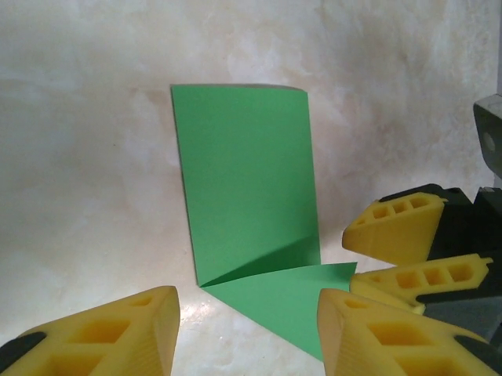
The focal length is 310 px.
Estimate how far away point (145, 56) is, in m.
0.135
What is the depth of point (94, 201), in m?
0.124
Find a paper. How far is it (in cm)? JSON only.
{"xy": [245, 142], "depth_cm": 17.3}
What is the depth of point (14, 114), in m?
0.106
